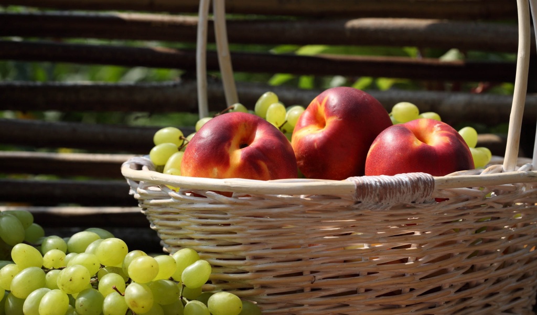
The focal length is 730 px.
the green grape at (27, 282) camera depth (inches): 16.9
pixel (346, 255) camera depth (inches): 16.7
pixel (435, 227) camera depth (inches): 16.9
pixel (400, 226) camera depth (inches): 16.8
